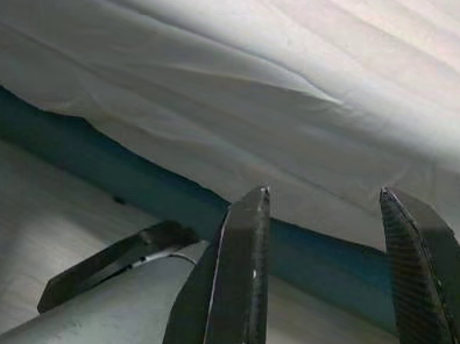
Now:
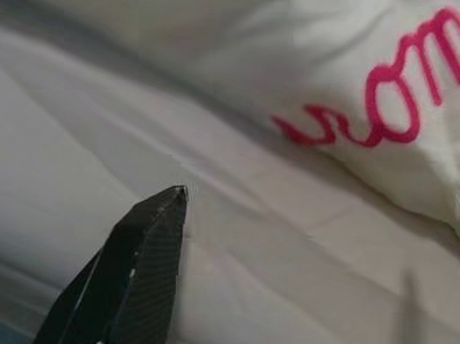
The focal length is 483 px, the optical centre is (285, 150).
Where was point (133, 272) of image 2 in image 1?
on the gripper
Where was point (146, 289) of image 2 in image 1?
on the gripper
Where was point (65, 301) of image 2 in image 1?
on the gripper
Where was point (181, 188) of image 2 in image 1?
on the gripper
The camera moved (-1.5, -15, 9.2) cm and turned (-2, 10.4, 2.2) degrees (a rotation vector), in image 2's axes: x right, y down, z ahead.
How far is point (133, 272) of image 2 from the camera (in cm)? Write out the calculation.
Same point in image 1: it moves with the camera, so can't triangulate
Depth ≈ 7.8 cm
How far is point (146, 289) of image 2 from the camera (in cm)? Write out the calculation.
Same point in image 1: it moves with the camera, so can't triangulate
Depth ≈ 8.2 cm
